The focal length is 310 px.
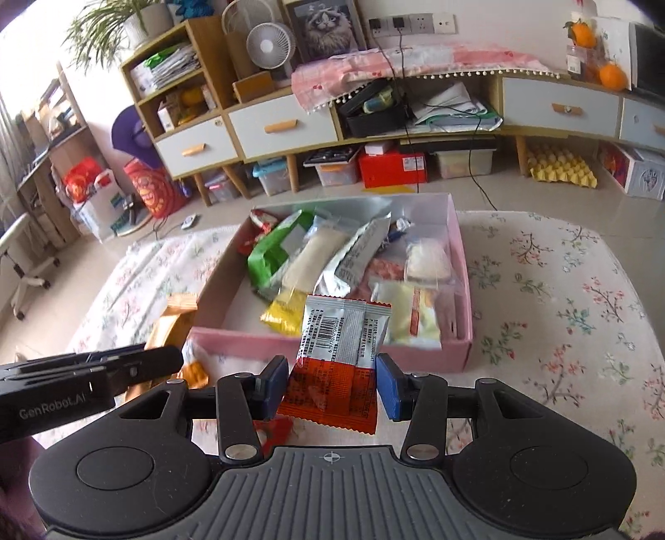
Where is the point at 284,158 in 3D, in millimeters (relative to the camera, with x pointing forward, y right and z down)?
(1094, -182, -485)

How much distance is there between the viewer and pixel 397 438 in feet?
0.673

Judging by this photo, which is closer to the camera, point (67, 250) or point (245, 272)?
point (245, 272)

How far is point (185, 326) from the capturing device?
0.185m

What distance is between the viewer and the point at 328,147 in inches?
41.19

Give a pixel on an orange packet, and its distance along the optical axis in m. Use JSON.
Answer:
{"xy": [177, 320], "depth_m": 0.181}

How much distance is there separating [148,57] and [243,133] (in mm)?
552

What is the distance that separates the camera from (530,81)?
62.7 centimetres

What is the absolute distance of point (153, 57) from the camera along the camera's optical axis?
75.2cm

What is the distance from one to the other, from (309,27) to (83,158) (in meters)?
1.551

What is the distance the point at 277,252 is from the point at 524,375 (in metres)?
0.256

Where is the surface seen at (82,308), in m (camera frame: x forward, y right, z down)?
(1.111, -1.184, 0.101)

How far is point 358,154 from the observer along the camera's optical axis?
102.0cm

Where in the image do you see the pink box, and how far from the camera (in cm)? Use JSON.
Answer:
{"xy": [415, 358], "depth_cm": 21.9}

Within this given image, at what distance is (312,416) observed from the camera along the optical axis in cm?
12.4

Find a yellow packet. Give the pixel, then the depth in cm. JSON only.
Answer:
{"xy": [282, 317], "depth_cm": 27.9}

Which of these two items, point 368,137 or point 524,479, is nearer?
point 524,479

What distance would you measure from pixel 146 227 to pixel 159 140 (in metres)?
0.531

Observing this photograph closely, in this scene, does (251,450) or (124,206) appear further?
(124,206)

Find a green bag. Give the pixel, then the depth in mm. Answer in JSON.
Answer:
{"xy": [270, 253], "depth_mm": 308}

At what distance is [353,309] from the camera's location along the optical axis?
0.517 feet

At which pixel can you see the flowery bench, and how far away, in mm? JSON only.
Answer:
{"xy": [560, 299], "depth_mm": 242}
